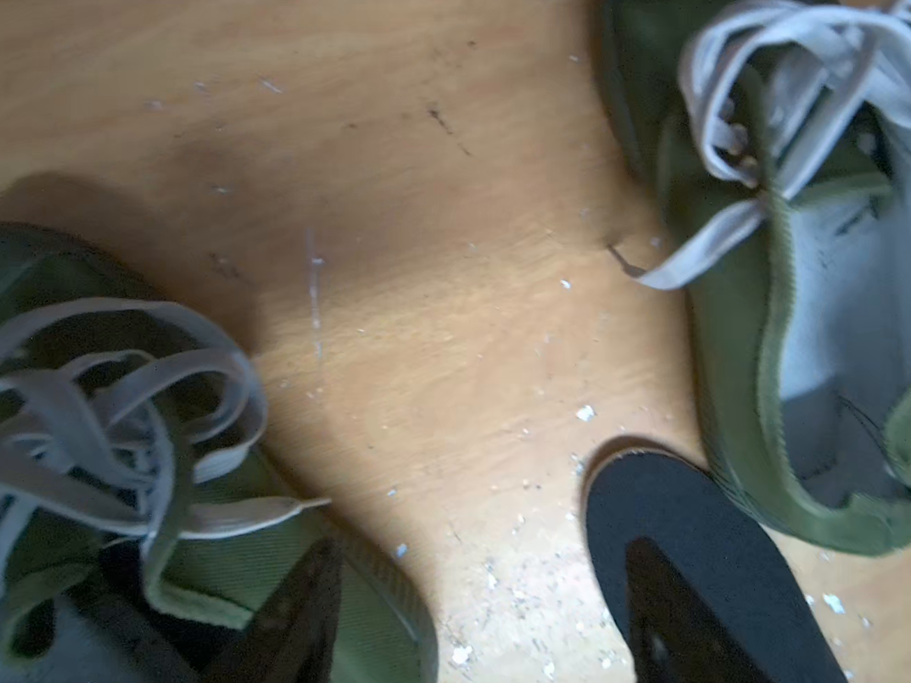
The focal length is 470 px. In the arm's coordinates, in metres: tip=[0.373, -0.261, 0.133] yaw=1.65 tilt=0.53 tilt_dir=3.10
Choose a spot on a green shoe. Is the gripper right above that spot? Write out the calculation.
Green shoe: at (900, 153)
Spot straight below the gripper: (449, 425)
Error right in the image: about 0.150 m
Error up in the image: about 0.095 m
Image right, in the arm's axes = (cos(yaw), sin(yaw)) = (cos(1.65), sin(1.65)) = (-0.079, 0.997)
Image up, in the arm's axes = (-sin(yaw), cos(yaw)) = (-0.997, -0.079)
Move = error right * image right + error up * image up = 0.150 * (-0.079, 0.997) + 0.095 * (-0.997, -0.079) = (-0.107, 0.142) m
New position = tip + move = (0.373, -0.261) + (-0.107, 0.142) = (0.266, -0.119) m
Length of the move = sqrt((-0.107)^2 + 0.142^2) = 0.178 m
Lined up (within 0.02 m)? 0.178 >= 0.02, so no
